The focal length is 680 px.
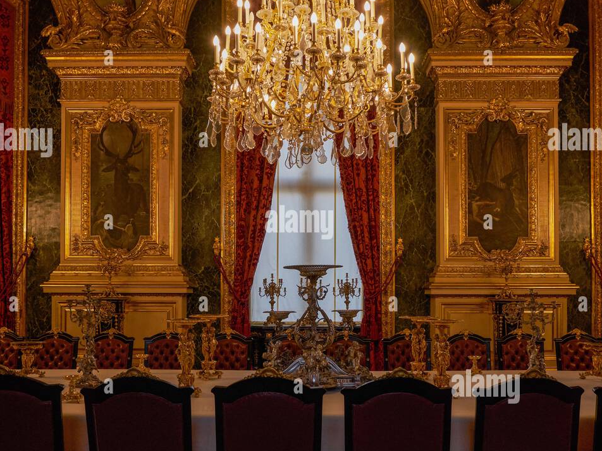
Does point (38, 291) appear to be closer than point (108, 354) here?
No

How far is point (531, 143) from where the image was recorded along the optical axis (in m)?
7.47

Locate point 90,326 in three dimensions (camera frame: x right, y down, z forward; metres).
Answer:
(-1.19, 0.58, 3.84)

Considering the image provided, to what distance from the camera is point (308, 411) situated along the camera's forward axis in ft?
9.81

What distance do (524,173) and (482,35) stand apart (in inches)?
61.8

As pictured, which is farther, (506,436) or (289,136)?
(289,136)

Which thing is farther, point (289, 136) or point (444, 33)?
point (444, 33)

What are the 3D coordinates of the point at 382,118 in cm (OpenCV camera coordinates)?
(59, -77, 495)

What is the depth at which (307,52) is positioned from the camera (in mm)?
4458

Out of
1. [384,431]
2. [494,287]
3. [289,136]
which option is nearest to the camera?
[384,431]

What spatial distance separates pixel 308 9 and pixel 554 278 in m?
4.23

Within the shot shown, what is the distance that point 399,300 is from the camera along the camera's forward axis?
775 centimetres

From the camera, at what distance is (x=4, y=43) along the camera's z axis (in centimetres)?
786

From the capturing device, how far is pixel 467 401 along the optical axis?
147 inches

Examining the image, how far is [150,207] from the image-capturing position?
744 centimetres

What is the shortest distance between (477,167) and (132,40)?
4.01 m

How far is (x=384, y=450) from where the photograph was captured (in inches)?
119

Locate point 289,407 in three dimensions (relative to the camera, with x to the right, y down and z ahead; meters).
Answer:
(-0.05, 0.81, 2.99)

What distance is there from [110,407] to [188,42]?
582cm

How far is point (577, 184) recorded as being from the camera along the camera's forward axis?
7.81 meters

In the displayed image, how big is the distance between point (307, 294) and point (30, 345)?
1.75 metres

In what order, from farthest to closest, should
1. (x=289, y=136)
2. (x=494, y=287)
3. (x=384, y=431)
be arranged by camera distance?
1. (x=494, y=287)
2. (x=289, y=136)
3. (x=384, y=431)

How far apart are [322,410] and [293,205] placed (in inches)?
196
